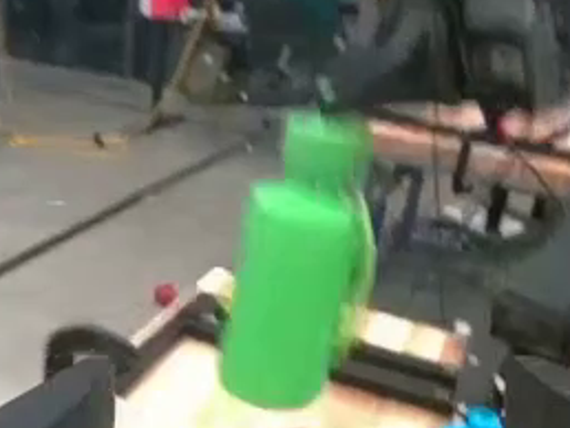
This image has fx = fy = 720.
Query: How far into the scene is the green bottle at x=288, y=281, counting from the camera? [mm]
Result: 423 millimeters
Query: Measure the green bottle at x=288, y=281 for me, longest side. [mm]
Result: 181 millimeters
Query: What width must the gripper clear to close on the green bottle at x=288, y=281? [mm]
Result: 83 millimeters
